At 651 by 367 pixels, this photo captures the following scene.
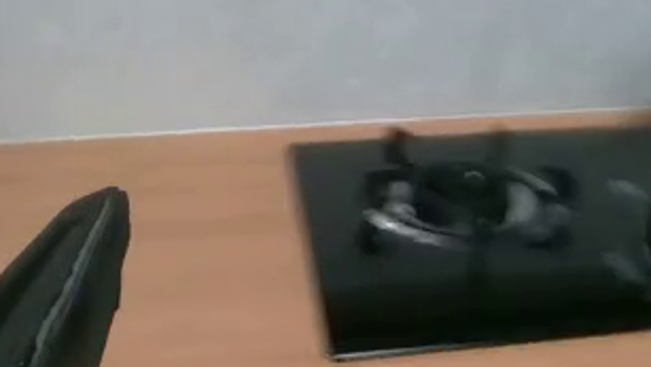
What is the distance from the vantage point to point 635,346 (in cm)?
53.9

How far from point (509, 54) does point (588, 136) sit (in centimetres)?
15.4

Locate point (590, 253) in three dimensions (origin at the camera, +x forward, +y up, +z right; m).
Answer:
(0.668, -0.069, 0.260)

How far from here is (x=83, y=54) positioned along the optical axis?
88.3 cm

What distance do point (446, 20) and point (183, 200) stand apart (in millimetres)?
417

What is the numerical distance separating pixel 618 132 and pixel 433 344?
526mm

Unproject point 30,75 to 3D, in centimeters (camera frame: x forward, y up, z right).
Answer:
(88.7, 13.5, -37.1)

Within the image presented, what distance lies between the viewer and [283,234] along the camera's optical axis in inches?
27.59

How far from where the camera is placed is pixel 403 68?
36.90 inches

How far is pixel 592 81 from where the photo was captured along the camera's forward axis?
981 mm

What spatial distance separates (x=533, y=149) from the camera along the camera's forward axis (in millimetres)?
868

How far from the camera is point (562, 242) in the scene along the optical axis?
686 mm

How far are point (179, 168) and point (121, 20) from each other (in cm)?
19.8

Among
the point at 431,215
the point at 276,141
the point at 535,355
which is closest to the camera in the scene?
the point at 535,355

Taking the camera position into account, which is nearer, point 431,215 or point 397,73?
point 431,215

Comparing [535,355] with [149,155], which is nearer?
[535,355]

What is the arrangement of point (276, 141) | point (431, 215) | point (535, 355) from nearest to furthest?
point (535, 355), point (431, 215), point (276, 141)

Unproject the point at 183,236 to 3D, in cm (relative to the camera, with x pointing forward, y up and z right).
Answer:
(69.7, -5.4, -14.3)

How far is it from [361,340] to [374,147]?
0.388 metres

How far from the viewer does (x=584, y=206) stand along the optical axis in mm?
743

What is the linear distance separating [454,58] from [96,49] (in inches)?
18.26

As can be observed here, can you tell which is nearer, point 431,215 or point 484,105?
point 431,215

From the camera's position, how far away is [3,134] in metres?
0.918
